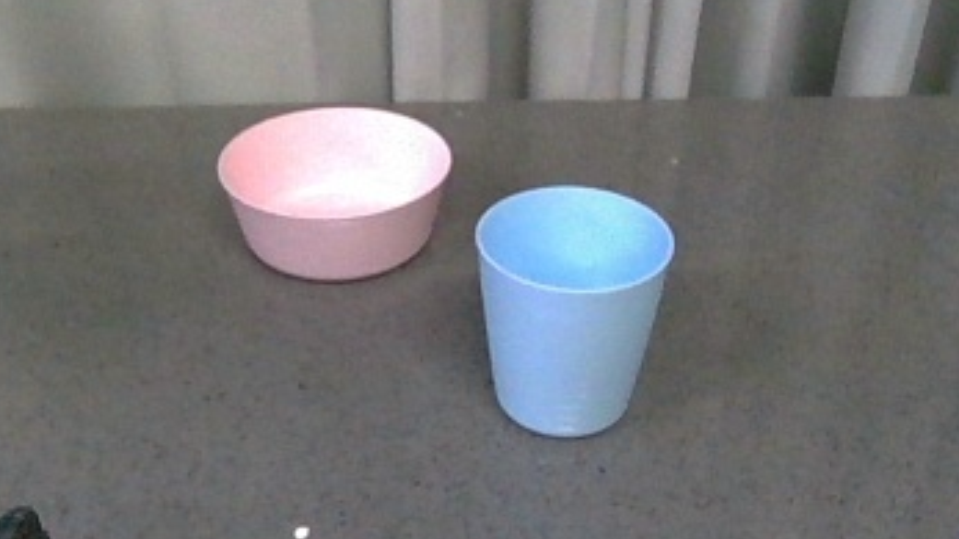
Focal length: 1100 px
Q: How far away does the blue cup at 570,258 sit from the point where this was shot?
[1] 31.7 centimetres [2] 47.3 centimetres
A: [2] 47.3 centimetres
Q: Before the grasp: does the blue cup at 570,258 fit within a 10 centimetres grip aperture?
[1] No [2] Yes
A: [2] Yes
